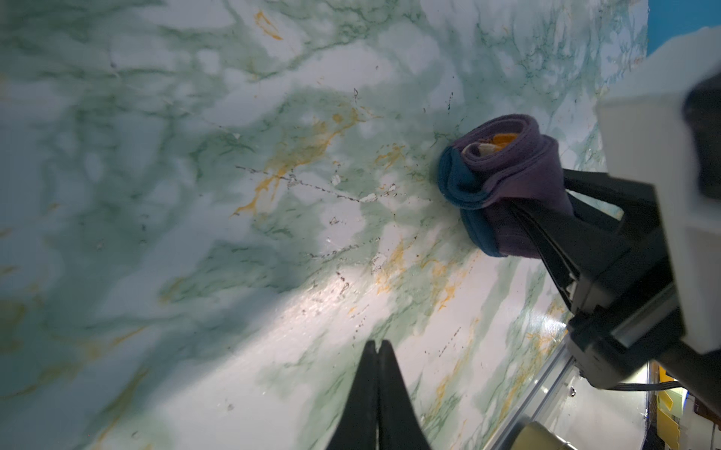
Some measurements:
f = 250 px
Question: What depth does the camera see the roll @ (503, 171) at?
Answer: Roughly 145 millimeters

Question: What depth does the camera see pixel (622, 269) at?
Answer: Roughly 103 millimeters

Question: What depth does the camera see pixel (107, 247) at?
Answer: Roughly 85 millimeters

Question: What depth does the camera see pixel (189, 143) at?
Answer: Roughly 96 millimeters

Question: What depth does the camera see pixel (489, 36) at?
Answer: Roughly 194 millimeters

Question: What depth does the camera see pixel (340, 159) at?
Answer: Roughly 131 millimeters

